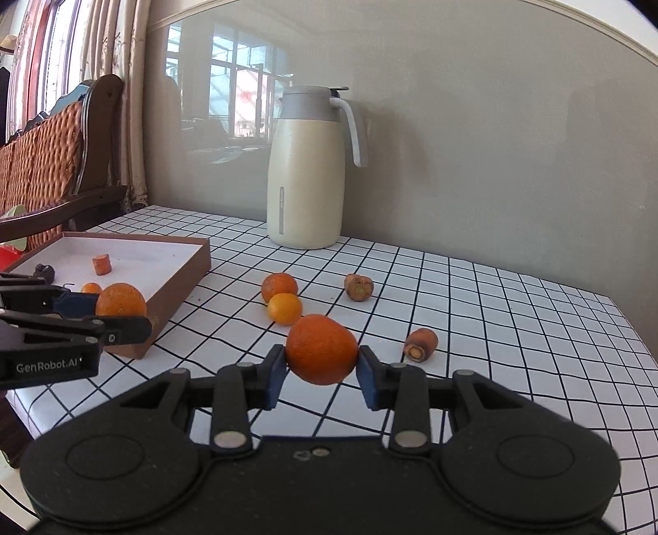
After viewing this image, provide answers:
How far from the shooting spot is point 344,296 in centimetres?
38.9

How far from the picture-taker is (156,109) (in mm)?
663

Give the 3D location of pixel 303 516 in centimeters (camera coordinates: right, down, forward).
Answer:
(-0.3, 3.7, 3.8)

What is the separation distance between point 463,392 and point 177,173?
0.833 metres

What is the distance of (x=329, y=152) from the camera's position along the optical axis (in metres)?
0.453

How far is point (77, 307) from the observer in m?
0.166

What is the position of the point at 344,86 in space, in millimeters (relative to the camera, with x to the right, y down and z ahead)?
(42, -367, 497)

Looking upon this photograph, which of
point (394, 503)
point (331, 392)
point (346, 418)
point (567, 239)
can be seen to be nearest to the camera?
point (394, 503)

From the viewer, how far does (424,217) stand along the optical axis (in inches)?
21.56

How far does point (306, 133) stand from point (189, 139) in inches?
16.07

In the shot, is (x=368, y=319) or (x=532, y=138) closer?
(x=368, y=319)

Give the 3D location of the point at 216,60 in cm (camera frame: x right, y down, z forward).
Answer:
(-24.8, -51.5, 55.4)

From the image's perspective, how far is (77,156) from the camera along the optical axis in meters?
0.580

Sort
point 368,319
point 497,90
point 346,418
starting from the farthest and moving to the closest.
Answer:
point 497,90
point 368,319
point 346,418

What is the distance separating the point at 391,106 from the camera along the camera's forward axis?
0.486 m

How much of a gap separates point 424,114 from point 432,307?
0.346 metres

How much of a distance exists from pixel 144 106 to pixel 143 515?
0.964m

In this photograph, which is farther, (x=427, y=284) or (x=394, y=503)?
(x=427, y=284)

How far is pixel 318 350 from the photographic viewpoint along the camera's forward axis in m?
0.132

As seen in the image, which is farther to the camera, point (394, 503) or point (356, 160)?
point (356, 160)

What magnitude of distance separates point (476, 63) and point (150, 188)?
2.873ft

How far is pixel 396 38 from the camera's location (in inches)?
16.64

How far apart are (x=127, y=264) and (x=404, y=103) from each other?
54.6cm
